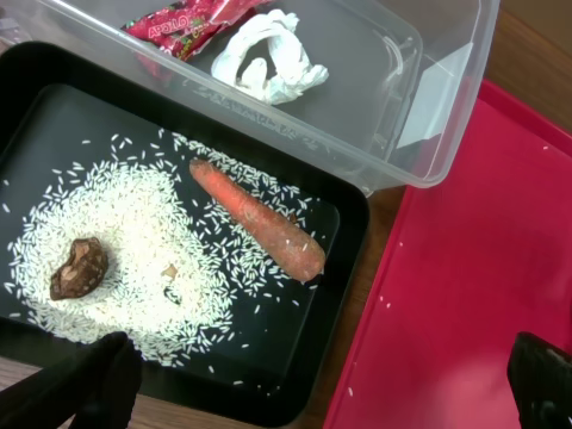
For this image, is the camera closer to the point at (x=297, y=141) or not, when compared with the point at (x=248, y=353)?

yes

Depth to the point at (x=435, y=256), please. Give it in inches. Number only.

14.0

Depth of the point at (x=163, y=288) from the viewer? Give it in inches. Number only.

11.8

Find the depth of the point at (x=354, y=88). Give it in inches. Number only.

13.9

